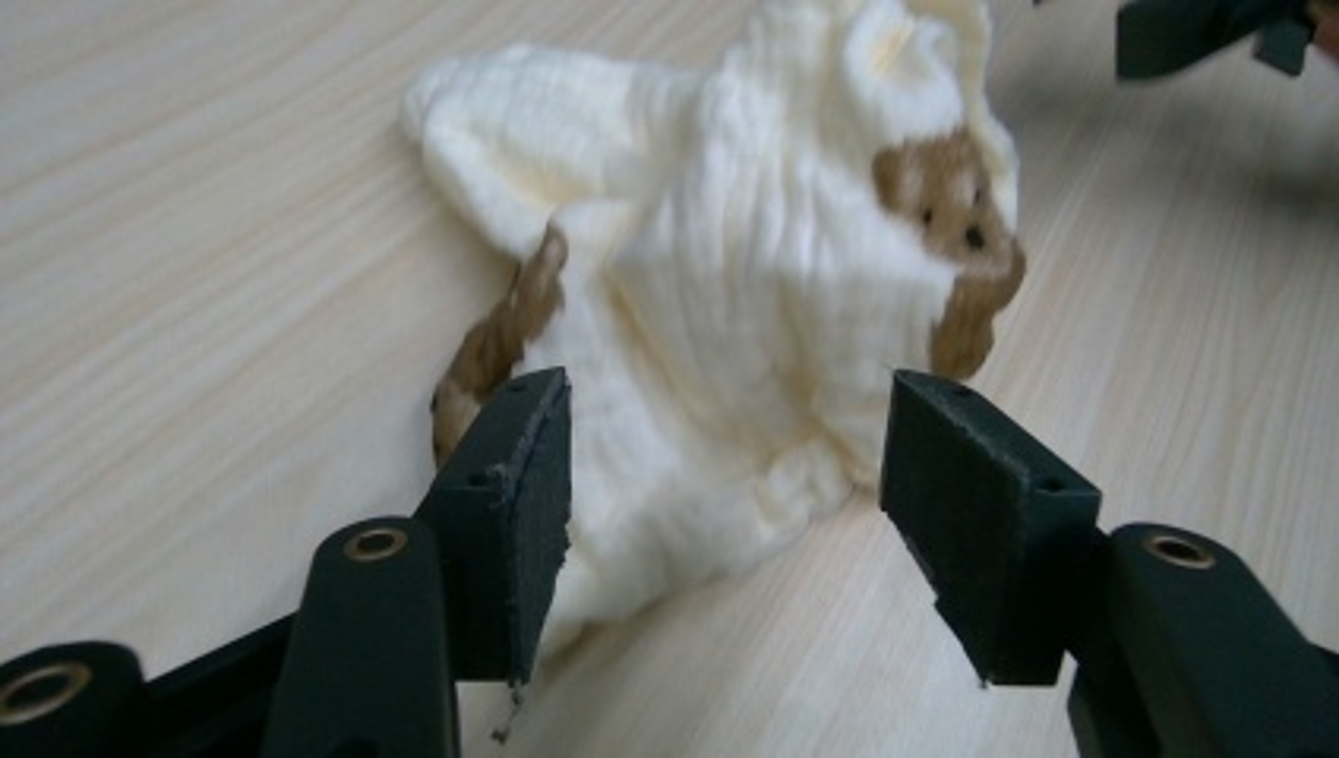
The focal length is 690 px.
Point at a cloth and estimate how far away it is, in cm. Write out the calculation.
Position in the image: (759, 270)
Endpoints: (451, 363), (1023, 262)
Span in the image = √((1023 − 451)² + (363 − 262)²) = 581 px
True span ≈ 11.3 cm
Depth = focal length × true span / span in the image = 690 × 11.3 / 581 = 13.4 cm
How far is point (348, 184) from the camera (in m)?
0.192
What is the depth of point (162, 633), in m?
0.131
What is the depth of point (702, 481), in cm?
14.9
